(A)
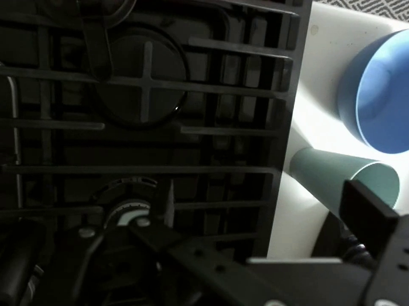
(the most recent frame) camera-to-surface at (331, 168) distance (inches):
15.9
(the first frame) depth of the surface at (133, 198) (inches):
16.8
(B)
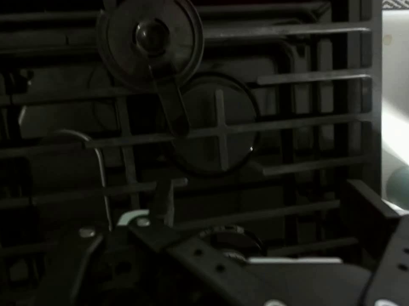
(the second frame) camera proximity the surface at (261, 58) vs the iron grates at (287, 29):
iron grates at (287, 29)
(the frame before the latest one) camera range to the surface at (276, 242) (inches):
20.4
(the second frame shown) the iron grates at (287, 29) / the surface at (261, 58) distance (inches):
2.5
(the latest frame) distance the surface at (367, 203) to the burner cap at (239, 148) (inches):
10.1
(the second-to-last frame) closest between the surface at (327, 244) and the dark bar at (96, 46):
dark bar at (96, 46)
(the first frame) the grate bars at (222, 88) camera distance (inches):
15.1
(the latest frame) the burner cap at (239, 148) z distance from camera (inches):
15.3
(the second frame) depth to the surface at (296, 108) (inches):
16.1
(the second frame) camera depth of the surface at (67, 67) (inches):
14.0
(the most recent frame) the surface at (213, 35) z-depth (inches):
12.8
